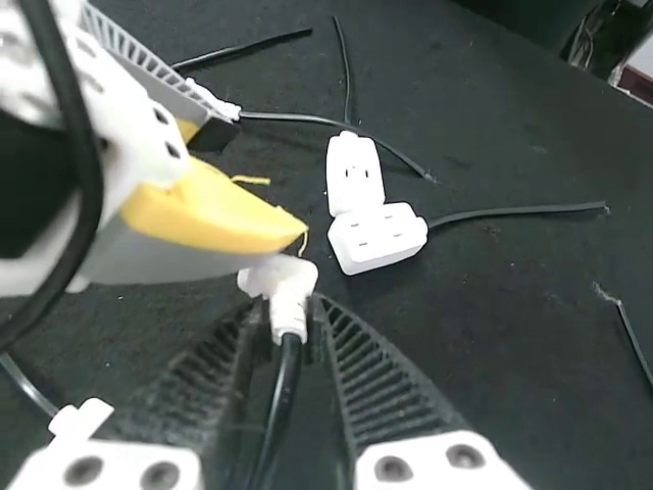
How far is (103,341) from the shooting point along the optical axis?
0.226 metres

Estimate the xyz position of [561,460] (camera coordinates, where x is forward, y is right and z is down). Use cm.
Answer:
(22.9, 11.9, 10.9)

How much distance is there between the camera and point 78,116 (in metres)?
0.074

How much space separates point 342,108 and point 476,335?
17.2 centimetres

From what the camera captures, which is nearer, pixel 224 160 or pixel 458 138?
pixel 224 160

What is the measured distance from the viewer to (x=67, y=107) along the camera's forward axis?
0.240ft

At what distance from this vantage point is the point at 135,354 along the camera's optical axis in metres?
0.225

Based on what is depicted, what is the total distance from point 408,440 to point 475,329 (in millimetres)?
191

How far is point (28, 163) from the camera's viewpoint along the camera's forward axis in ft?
0.251

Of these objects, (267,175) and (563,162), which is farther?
(563,162)

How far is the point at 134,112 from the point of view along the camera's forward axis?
0.266ft

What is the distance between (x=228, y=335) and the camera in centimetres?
10.7

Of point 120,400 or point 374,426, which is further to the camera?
point 120,400

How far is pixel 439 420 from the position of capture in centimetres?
8.3

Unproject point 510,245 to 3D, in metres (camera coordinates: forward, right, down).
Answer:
(0.285, 0.116, 0.004)

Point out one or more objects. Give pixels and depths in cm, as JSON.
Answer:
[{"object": "white plug", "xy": [281, 291], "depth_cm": 13.1}]

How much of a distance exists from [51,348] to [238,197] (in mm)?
165

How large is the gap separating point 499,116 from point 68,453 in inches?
13.18
